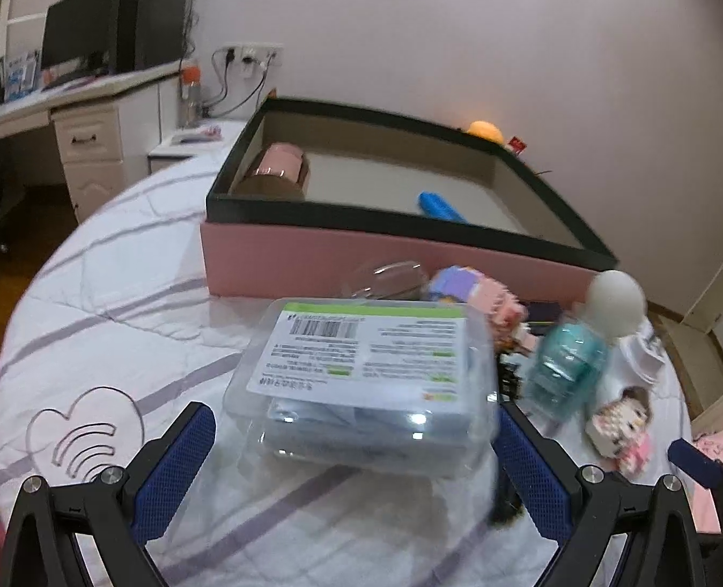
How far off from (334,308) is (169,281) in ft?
0.348

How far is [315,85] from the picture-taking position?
1.108 meters

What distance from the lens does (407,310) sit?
12.3 cm

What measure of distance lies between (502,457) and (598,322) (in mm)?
145

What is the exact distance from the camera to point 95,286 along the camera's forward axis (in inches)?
5.75

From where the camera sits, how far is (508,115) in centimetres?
115.9

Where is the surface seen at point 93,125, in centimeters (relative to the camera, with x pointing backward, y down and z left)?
(-65.1, -52.7, 79.8)

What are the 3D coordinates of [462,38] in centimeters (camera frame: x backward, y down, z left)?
(-95.3, -98.8, -39.7)

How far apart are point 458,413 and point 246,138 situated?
22.4cm

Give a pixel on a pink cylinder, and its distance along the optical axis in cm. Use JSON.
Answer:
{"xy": [277, 171], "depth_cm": 18.7}

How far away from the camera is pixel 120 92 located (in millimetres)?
638

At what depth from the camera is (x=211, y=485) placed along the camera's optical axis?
9.8 cm

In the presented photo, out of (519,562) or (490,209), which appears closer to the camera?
(519,562)

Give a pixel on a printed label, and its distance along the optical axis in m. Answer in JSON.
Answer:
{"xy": [368, 380], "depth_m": 0.101}

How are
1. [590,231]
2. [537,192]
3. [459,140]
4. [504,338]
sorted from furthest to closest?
[459,140]
[537,192]
[590,231]
[504,338]

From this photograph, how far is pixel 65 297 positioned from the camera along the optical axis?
0.134 metres

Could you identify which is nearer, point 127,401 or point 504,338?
point 127,401

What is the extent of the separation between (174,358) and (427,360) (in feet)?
0.364

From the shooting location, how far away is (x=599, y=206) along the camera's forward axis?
54.90 inches
